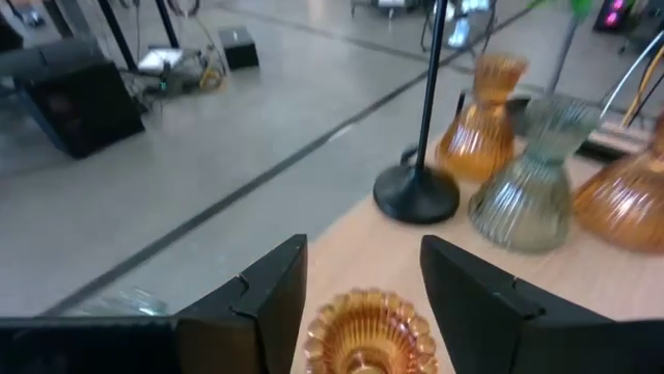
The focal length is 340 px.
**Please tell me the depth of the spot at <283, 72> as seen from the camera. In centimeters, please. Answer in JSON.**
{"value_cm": 293.5}

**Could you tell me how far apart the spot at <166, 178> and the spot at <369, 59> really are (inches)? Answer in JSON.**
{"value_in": 80.6}

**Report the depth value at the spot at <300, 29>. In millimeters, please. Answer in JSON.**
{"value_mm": 3771}

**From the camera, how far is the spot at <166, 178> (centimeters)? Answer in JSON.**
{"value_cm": 191.7}

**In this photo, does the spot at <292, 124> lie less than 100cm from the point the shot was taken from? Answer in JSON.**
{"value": false}

